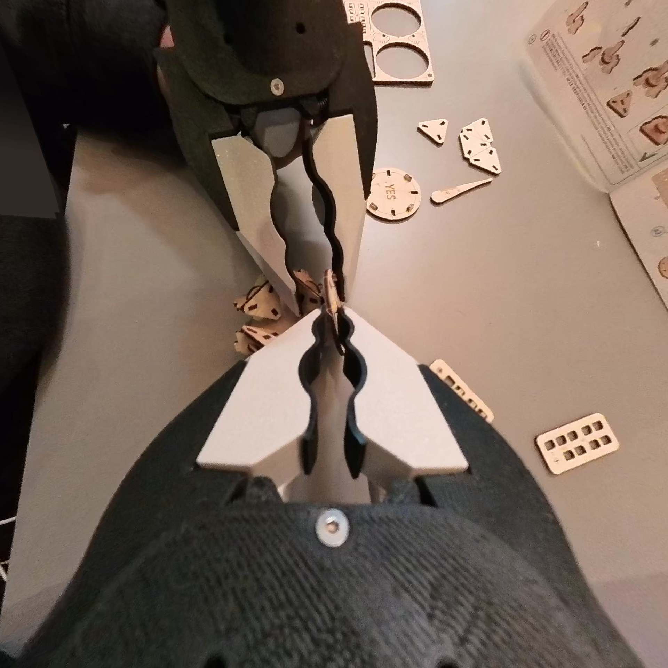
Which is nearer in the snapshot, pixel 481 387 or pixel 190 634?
pixel 190 634

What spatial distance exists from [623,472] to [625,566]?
55mm

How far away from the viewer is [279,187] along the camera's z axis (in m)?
0.238

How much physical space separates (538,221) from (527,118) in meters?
0.118

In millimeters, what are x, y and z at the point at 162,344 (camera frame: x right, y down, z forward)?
(-121, 7, 198)

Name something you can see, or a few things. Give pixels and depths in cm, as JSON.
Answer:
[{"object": "instruction leaflet", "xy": [596, 90], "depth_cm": 24.3}]

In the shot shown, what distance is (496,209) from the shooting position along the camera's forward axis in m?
0.242

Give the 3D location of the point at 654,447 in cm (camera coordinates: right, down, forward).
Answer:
(22.2, 7.9, 19.4)

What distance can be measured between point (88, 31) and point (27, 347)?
210mm

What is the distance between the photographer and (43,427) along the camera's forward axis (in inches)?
7.07

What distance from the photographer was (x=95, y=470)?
174mm

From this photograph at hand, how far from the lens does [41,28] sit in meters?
0.187

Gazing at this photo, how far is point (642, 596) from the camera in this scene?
6.67 inches

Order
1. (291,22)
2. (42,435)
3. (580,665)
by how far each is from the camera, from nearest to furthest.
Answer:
1. (580,665)
2. (291,22)
3. (42,435)

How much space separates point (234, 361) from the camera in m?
0.197

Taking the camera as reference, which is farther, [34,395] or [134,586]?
[34,395]

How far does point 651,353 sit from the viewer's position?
213 millimetres

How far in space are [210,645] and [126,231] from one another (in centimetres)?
26.4
